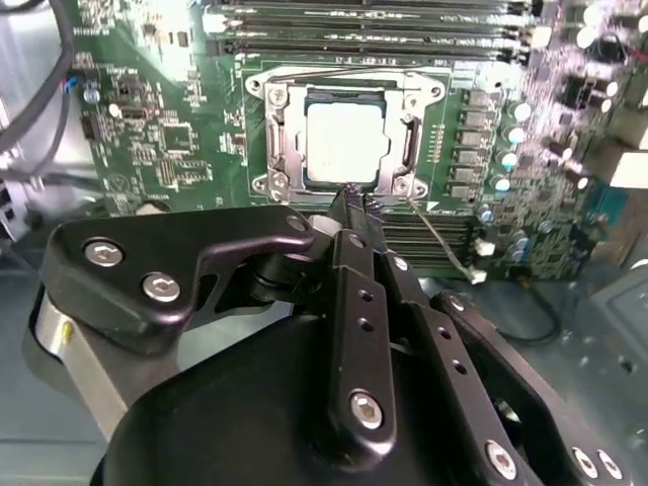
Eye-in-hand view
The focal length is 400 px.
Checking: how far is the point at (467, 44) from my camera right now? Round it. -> About 19 cm from the camera.
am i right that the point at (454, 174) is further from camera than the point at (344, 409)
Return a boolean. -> true
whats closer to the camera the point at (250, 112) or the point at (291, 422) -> The point at (291, 422), by the look of it.
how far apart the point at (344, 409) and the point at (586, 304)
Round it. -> Looks like 21 cm.
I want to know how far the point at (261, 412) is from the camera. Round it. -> Close to 6 cm.
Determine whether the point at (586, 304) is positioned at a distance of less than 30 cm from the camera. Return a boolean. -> true
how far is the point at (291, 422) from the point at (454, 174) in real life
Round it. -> 19 cm or so.
